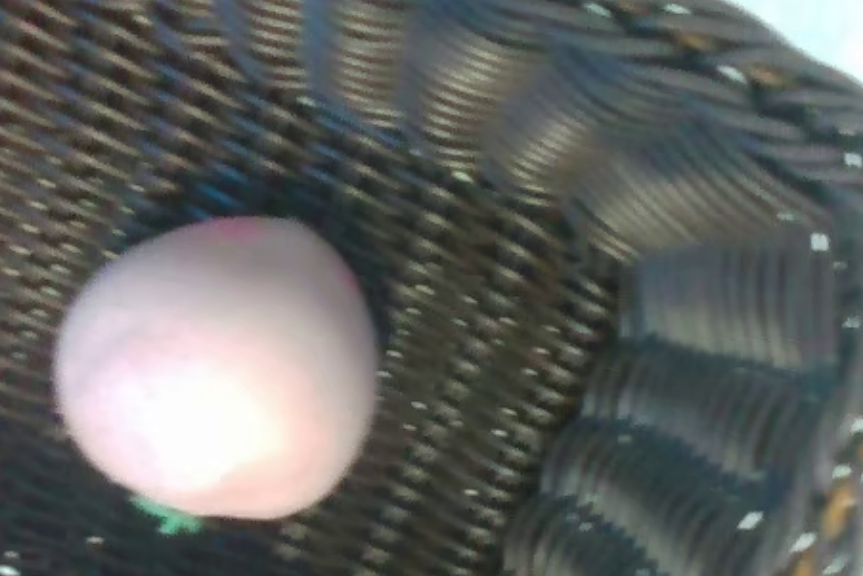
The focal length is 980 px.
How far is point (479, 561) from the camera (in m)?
0.247
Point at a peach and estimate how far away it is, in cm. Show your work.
Location: (215, 370)
Edge pixels: (54, 368), (376, 368)
Size in the image = 376 - 54 = 322 px
Actual size ≈ 6.6 cm
Distance from the camera = focal length · actual size / size in the image = 980 · 6.6 / 322 = 20.1 cm
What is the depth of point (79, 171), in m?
0.234
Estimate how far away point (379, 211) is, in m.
0.235
